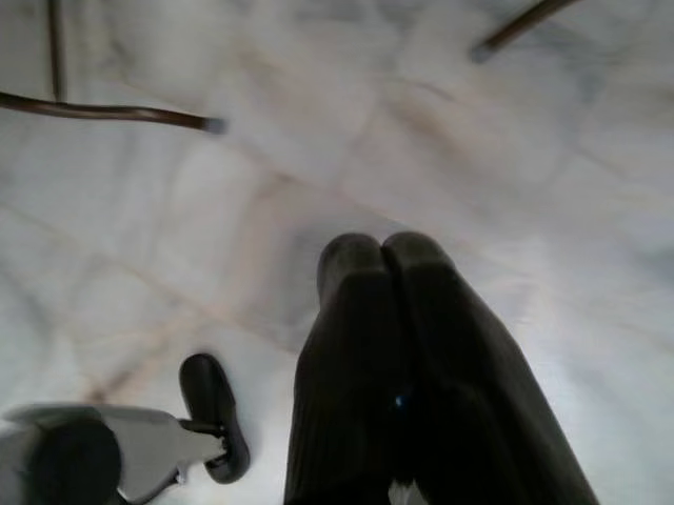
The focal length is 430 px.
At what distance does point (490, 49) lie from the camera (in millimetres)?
627

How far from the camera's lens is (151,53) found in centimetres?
80.0

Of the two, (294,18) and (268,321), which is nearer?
(268,321)

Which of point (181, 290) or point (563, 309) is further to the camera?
point (181, 290)

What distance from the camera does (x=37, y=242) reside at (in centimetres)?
79.0

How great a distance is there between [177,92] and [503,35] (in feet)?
1.82

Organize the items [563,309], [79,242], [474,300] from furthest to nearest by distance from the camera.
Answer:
[79,242]
[563,309]
[474,300]

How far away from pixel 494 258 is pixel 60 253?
74.2cm

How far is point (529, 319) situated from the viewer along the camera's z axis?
23.27 inches

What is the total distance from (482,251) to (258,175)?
1.196 feet

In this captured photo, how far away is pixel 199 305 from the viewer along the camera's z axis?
670mm

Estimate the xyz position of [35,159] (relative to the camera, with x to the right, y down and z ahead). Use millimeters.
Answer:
(-576, -175, 818)

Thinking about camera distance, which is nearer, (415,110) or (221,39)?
(415,110)

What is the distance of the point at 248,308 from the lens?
0.66m

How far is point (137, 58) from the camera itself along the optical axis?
80.2 cm

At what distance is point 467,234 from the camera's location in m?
0.61

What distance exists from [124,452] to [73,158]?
0.64 metres

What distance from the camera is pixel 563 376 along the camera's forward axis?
57.9 centimetres

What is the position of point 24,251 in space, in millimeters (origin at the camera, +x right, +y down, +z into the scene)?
(-578, 3, 793)

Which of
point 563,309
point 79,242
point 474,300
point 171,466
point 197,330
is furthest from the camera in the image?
point 79,242

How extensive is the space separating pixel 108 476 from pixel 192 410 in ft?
0.97

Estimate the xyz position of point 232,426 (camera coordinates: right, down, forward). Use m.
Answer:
(-0.151, 0.258, 0.623)

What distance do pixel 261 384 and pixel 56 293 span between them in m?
0.42
